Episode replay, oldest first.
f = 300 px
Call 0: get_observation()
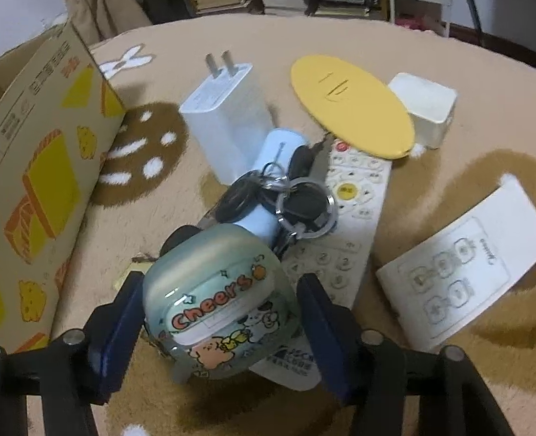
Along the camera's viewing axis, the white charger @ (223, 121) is 6.1 in out.
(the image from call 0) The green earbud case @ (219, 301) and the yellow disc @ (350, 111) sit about 5.9 in from each other.
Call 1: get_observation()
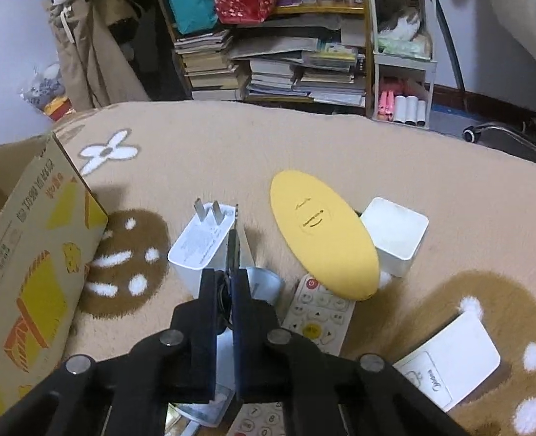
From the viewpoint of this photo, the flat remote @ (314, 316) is 7.3 in away.
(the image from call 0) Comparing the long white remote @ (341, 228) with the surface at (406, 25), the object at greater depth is the surface at (406, 25).
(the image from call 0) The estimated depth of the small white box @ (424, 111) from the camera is 6.6 in.
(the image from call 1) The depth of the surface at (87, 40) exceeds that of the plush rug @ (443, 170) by 21.0 in.
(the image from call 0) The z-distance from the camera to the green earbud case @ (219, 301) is 3.6 in.
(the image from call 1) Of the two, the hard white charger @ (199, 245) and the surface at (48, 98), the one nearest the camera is the hard white charger @ (199, 245).
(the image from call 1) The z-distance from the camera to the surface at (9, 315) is 5.3 in.
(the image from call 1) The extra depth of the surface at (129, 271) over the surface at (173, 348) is 6.2 in.
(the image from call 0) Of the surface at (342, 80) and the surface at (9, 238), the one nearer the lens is the surface at (9, 238).
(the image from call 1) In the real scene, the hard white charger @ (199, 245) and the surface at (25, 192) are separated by 5.0 in, point to point.
